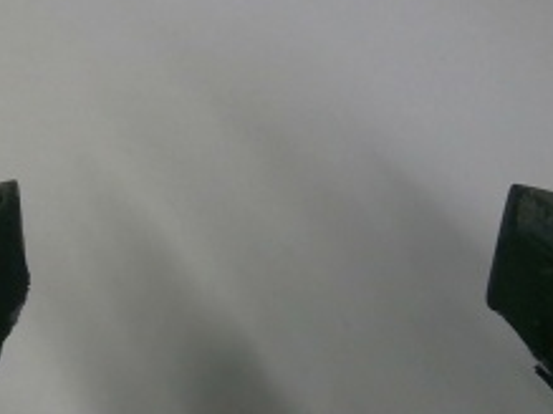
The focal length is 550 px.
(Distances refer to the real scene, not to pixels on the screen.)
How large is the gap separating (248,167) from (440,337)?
2.88 inches

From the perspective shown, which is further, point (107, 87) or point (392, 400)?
point (107, 87)

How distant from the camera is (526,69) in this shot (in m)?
0.198

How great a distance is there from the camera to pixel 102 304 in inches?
6.05

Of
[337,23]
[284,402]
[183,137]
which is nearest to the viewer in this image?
[284,402]

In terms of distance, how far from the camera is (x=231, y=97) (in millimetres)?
185

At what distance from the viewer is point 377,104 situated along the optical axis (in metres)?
0.188

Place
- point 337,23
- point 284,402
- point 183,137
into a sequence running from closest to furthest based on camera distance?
point 284,402 → point 183,137 → point 337,23

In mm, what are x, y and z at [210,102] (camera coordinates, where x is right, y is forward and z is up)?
(-23, 184, 36)

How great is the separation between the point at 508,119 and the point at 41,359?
162mm

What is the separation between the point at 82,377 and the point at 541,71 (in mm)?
177

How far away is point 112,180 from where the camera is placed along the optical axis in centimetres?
17.0

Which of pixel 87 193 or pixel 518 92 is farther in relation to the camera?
pixel 518 92

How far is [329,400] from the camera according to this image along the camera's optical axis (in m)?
0.149

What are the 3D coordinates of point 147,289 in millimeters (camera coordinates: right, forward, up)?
(-38, 157, -24)

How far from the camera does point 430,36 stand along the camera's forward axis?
0.201 m

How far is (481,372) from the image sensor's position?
155 millimetres

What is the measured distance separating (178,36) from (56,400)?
12.7cm

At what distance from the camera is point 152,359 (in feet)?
0.489

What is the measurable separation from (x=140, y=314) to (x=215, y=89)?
0.080 m

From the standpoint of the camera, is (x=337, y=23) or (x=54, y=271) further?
(x=337, y=23)

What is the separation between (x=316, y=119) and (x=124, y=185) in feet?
0.218

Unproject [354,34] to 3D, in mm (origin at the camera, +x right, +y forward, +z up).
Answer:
(27, 200, 62)
